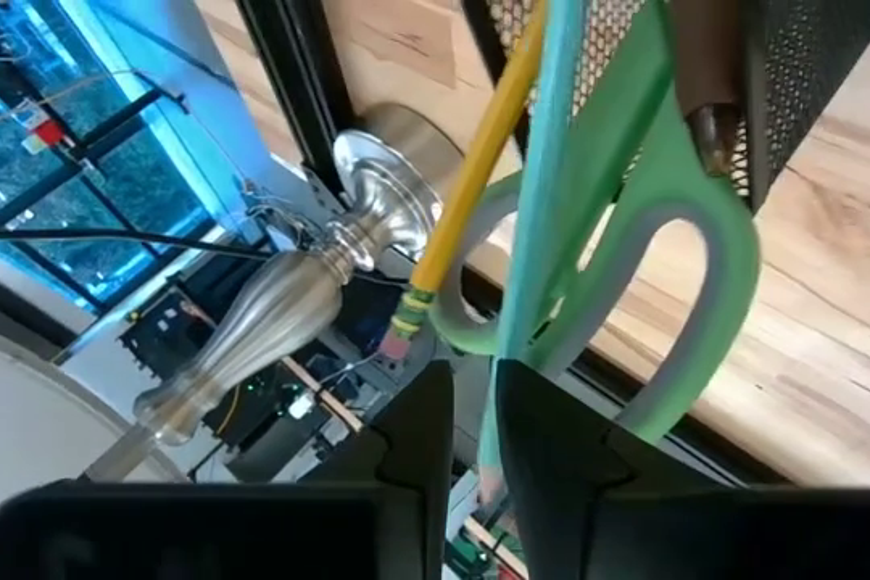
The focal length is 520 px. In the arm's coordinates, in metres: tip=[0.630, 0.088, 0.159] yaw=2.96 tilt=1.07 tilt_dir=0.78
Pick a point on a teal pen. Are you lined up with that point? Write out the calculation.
Teal pen: pixel (519, 306)
Spot straight below the gripper: (528, 335)
Error right in the picture ~ -0.006 m
Error up in the picture ~ 0.003 m
Picture right, in the arm's axes = (cos(yaw), sin(yaw)) = (cos(2.96), sin(2.96)) = (-0.984, 0.181)
Picture up, in the arm's axes = (-sin(yaw), cos(yaw)) = (-0.181, -0.984)
Move = error right * picture right + error up * picture up = -0.006 * (-0.984, 0.181) + 0.003 * (-0.181, -0.984) = (0.005, -0.004) m
Goal = tip + move = (0.630, 0.088) + (0.005, -0.004) = (0.635, 0.084) m
Length of the move = sqrt(0.005**2 + (-0.004)**2) = 0.006 m
Lined up (within 0.02 m)? 0.006 < 0.02, so yes
